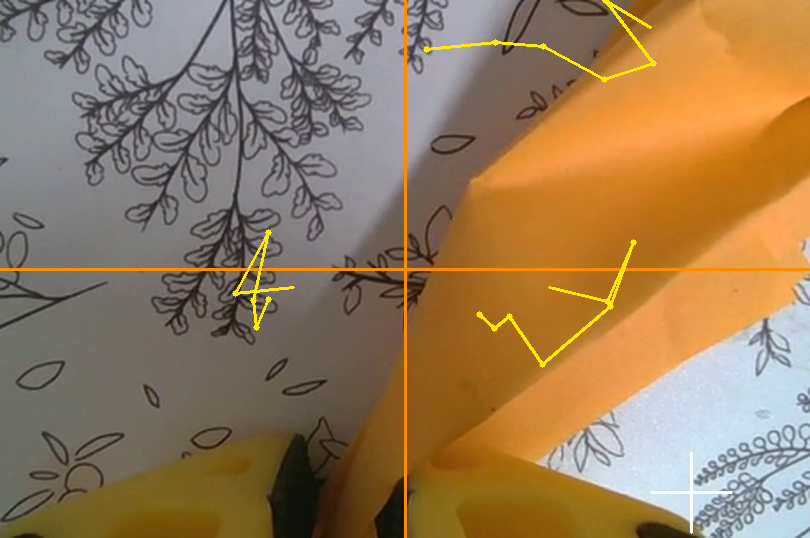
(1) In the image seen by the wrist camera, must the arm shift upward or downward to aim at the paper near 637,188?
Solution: To point straight at the paper near 637,188, the robot's hand shifts in its camera picture up.
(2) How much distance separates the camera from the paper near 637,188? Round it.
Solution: The paper near 637,188 has a depth from the camera of 0.08 meters.
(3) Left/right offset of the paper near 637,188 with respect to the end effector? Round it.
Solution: With respect to the gripper tips, the lateral displacement of the paper near 637,188 is 0.03 meters to the right.
